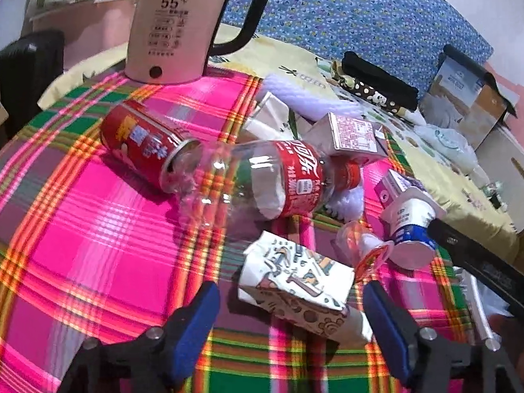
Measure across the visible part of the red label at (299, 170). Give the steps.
Actual size ~ 5.3 cm
Opposite edges: (297, 140), (302, 214)
Size in pixels = sqrt((302 - 297)**2 + (214 - 140)**2) = 74 px
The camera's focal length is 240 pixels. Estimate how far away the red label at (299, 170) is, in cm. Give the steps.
Depth = focal length * actual size / size in pixels = 240 * 5.3 / 74 = 17.2 cm
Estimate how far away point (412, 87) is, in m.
0.953
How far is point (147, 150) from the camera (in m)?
0.140
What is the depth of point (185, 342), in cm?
7.1
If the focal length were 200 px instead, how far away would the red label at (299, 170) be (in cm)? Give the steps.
Depth = focal length * actual size / size in pixels = 200 * 5.3 / 74 = 14.3 cm
